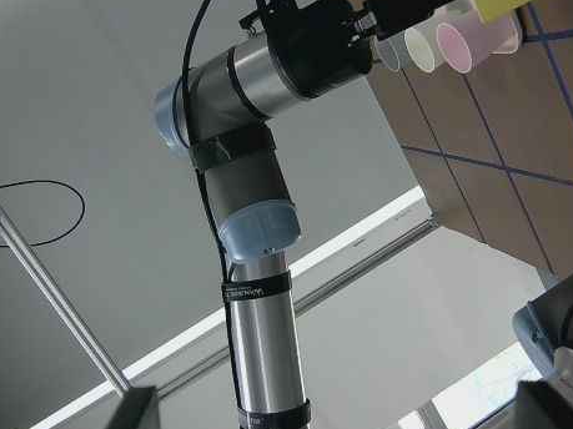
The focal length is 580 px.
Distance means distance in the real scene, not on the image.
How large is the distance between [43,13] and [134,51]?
242 millimetres

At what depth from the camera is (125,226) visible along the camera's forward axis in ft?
5.583

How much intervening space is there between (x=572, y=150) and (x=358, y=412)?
1613mm

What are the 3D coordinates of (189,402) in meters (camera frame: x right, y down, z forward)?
(-0.319, 0.615, 1.934)

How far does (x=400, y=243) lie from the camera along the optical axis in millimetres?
1968

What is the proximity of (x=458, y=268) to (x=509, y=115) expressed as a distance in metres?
1.293

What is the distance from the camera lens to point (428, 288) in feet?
7.005

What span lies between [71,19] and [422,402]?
1.826m

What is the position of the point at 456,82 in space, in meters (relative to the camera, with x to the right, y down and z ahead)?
(0.305, -0.237, 1.032)

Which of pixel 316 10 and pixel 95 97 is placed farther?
pixel 95 97

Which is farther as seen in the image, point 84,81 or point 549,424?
point 84,81

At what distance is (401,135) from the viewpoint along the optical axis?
1.452 metres

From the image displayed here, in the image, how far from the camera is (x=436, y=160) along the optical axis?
1.335 meters

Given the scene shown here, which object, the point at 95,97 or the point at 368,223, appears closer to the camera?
the point at 95,97

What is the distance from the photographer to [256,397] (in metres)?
0.592

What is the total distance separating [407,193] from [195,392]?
0.952m

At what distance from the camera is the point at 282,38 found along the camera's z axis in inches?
17.82

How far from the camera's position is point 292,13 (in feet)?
1.489

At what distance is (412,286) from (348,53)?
5.807 ft

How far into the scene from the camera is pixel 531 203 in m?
1.039

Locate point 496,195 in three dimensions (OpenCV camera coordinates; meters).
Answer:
(0.416, -0.039, 1.148)

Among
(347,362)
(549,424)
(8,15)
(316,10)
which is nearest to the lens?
(549,424)

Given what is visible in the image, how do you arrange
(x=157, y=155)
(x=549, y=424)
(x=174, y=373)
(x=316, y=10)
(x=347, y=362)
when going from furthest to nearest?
1. (x=347, y=362)
2. (x=174, y=373)
3. (x=157, y=155)
4. (x=316, y=10)
5. (x=549, y=424)
